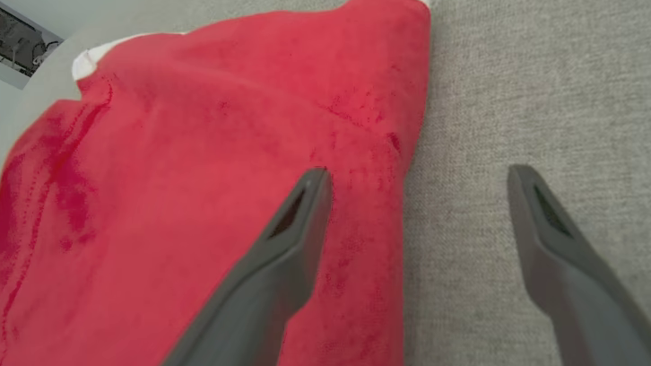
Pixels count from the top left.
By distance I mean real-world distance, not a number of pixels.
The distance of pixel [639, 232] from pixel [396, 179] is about 62 millimeters.
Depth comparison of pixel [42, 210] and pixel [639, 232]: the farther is pixel [42, 210].
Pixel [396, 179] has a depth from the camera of 119 millimeters.
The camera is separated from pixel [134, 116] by 179 millimeters.
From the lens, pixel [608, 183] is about 106 millimeters away.
